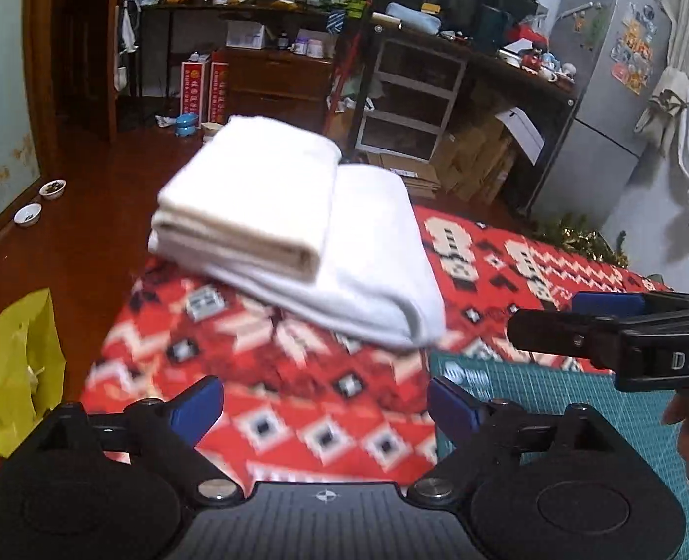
<question>Could you estimate how far the red patterned blanket @ (308, 411) is from the camera? Reply in plain English.</question>
<answer>The estimated depth of the red patterned blanket @ (308, 411) from the camera is 0.254 meters.</answer>
<question>From where this photo was taken, how far away is the white folded garment @ (377, 268)? Reply in plain English.</question>
<answer>The scene depth at the white folded garment @ (377, 268) is 0.335 meters.</answer>
<question>which one closer to camera, the teal cutting mat @ (549, 381) or the wooden drawer chest @ (278, 85)? Reply in plain English.</question>
<answer>In the comparison between the teal cutting mat @ (549, 381) and the wooden drawer chest @ (278, 85), the closer to the camera is the teal cutting mat.</answer>
<question>Which of these is closer to the viewer: the surface at (170, 436) or the smaller cream folded cloth @ (253, 199)? Reply in plain English.</question>
<answer>Of the surface at (170, 436) and the smaller cream folded cloth @ (253, 199), the shallower in depth is the surface at (170, 436).</answer>
<question>What's the camera's distance to the surface at (183, 52)? Reply in plain English.</question>
<answer>The distance from the camera to the surface at (183, 52) comes out to 1.697 meters.</answer>
<question>What's the depth of the surface at (493, 390) in this frame? Reply in plain English.</question>
<answer>Looking through the camera, the surface at (493, 390) is about 0.304 meters away.</answer>
<question>How distant is the red patterned blanket @ (308, 411) from the surface at (447, 74)? Reply in plain English.</question>
<answer>From the surface at (447, 74) to the red patterned blanket @ (308, 411) it is 1.887 meters.</answer>
